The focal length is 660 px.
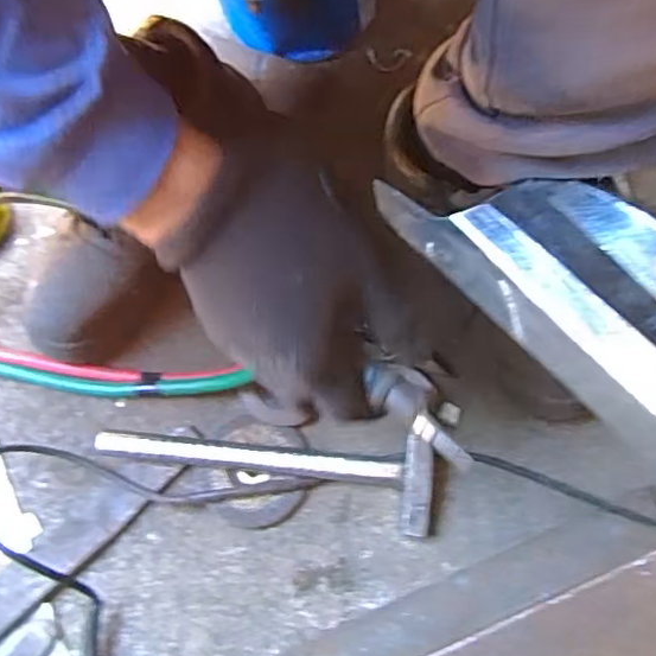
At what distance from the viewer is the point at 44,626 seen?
1.812ft

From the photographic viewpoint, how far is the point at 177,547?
1.855 ft

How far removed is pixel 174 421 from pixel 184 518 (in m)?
0.09

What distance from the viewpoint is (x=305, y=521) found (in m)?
0.56

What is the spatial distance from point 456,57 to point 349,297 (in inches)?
7.82

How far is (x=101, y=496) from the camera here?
0.57m

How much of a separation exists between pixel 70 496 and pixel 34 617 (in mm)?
99

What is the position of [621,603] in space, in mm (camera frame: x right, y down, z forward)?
(136, 128, 298)

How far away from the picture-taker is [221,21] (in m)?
0.70

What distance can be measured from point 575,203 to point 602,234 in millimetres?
21

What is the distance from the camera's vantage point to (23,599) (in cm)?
55.5

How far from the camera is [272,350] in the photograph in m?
0.33

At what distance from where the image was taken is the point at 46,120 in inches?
10.07

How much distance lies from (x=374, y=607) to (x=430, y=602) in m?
0.05

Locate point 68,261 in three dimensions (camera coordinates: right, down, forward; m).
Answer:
(-0.218, -0.054, 0.575)

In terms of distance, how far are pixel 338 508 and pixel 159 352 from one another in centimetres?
21.5

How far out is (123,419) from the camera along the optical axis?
60.1cm

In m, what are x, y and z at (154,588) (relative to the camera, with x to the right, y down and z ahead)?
(-0.143, 0.221, 0.556)
